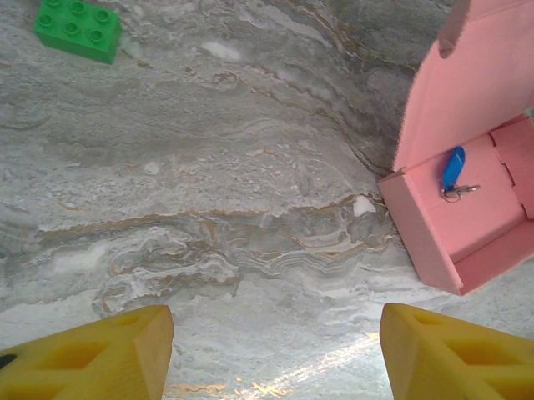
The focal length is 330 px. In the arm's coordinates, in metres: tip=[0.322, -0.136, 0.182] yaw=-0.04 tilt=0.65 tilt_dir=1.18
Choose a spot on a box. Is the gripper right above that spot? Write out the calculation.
Box: pixel (467, 221)
Going straight down, the gripper lands at: (220, 278)
Offset right in the image ≈ 0.237 m
Offset up in the image ≈ 0.050 m
Image right, in the arm's axes = (cos(yaw), sin(yaw)) = (cos(-0.04), sin(-0.04)) = (0.999, -0.040)
Image up, in the arm's axes = (-sin(yaw), cos(yaw)) = (0.040, 0.999)
Move = offset right * image right + offset up * image up = 0.237 * (0.999, -0.040) + 0.050 * (0.040, 0.999) = (0.239, 0.040) m
New position = tip + move = (0.322, -0.136) + (0.239, 0.040) = (0.561, -0.096) m
Length of the move = sqrt(0.239^2 + 0.040^2) = 0.242 m
Lined up (within 0.02 m)? 0.242 >= 0.02, so no
